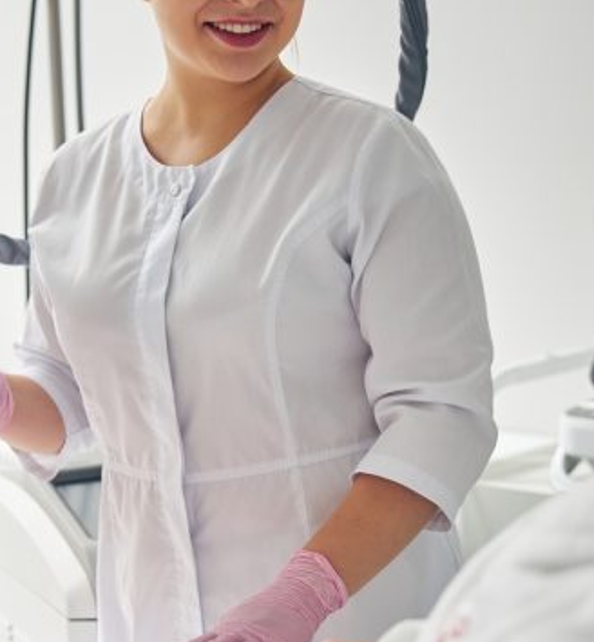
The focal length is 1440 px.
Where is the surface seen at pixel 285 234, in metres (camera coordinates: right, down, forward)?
(-0.01, -0.09, 1.51)

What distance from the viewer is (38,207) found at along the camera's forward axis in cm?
176

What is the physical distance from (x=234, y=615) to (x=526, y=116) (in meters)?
1.31

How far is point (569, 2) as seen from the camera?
91.7 inches

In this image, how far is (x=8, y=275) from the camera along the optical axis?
361 cm

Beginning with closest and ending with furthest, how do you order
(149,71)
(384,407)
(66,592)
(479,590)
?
(479,590) < (384,407) < (66,592) < (149,71)

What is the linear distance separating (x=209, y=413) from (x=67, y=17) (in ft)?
6.72

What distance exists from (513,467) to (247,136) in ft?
2.41

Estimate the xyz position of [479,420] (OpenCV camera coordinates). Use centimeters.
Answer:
(19, 10, 151)

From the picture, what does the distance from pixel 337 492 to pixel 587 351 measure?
2.57ft

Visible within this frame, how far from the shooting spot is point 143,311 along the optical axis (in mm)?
1555

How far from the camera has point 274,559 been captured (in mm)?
1584

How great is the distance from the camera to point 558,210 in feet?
7.89

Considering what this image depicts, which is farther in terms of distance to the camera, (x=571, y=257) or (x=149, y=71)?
(x=149, y=71)

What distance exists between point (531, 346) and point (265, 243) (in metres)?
1.06

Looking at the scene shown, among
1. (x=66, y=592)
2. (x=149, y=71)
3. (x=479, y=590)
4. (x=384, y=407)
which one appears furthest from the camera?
(x=149, y=71)

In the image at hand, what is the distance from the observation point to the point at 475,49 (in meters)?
2.47

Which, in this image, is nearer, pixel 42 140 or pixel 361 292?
pixel 361 292

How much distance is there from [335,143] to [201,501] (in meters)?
0.42

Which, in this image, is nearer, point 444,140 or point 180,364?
point 180,364

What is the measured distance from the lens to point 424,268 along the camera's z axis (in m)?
1.48

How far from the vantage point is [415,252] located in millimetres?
1483

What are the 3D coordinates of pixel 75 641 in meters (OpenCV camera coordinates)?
(-0.29, 0.42, 1.87)
